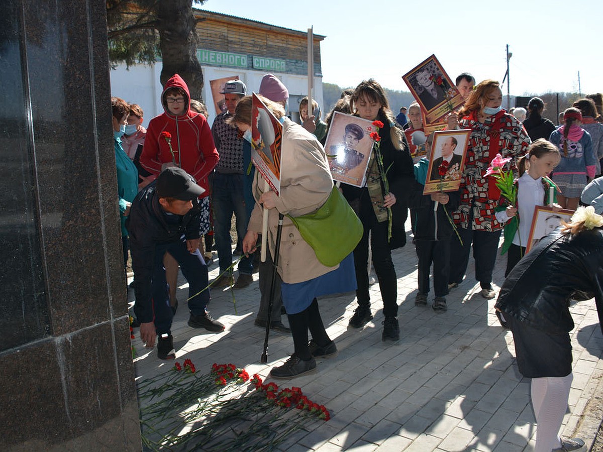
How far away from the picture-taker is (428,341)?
4.83 metres

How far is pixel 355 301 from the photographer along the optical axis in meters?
6.06

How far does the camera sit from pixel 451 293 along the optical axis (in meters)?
6.18

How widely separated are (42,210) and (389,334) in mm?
3196

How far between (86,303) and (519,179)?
13.3 ft

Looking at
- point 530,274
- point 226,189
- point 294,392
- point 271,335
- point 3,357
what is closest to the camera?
point 3,357

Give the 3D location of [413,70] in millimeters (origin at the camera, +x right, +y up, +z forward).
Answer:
(1172, 1629, 5770)

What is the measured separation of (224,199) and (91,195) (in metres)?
3.91

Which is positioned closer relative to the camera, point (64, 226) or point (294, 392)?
point (64, 226)

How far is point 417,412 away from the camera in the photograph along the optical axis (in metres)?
3.62

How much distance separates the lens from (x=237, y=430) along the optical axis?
11.3 feet

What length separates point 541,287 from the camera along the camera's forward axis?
113 inches

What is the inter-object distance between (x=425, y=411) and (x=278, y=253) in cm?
146

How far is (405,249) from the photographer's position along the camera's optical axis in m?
8.48

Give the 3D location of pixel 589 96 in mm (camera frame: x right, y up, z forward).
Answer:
(4794, 2161, 9195)

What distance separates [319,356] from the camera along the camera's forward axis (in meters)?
4.50

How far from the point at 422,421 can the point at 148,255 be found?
2.28 metres

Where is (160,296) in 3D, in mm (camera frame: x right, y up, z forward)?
(-1176, -585, 4613)

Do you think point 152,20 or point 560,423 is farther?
point 152,20

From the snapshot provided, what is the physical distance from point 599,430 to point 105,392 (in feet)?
9.61

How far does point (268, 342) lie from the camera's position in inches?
183

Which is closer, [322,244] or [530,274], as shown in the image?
[530,274]

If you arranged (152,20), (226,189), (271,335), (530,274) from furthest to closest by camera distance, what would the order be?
(152,20)
(226,189)
(271,335)
(530,274)
